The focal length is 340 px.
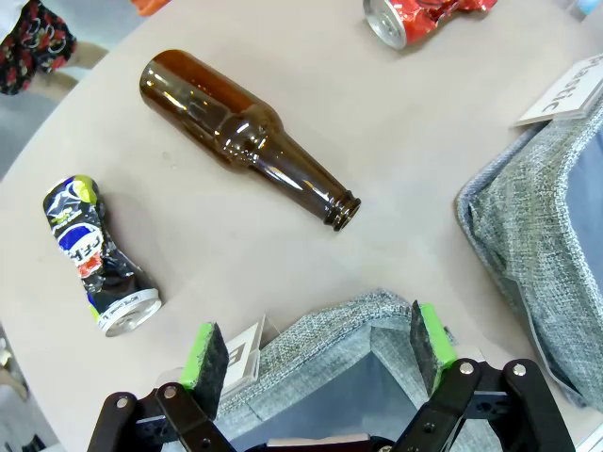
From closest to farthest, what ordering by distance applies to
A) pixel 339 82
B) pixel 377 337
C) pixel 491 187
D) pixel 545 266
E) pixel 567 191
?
pixel 567 191 → pixel 545 266 → pixel 491 187 → pixel 377 337 → pixel 339 82

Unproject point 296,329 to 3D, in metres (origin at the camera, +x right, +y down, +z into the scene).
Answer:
(-0.003, 0.060, 0.203)

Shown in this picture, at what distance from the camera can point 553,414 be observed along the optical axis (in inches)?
2.40

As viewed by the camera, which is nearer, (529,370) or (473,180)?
(529,370)

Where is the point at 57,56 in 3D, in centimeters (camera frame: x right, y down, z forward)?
(-74.5, -53.2, 75.5)

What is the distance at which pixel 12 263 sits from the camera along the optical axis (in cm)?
29.7

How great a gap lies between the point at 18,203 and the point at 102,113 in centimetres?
15.9

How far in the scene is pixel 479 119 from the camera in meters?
0.233

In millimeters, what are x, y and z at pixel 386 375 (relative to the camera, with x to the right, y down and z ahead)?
(60, 101, 220)

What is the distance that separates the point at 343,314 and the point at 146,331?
17.5cm

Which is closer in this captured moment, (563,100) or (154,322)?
(563,100)

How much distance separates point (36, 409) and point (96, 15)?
1.392 metres

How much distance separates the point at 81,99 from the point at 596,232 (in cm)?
47.4

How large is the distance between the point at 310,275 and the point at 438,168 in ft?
0.402

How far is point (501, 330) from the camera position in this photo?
216mm

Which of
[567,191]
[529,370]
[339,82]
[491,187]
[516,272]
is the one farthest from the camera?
[339,82]

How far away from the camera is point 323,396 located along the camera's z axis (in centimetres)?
22.8

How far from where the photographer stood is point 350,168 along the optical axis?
0.803 ft

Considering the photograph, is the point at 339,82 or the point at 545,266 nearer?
the point at 545,266

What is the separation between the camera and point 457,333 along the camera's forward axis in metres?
0.222

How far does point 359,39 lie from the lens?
253 mm

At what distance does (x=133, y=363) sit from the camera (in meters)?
0.258

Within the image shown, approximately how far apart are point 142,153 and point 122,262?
10.1 cm
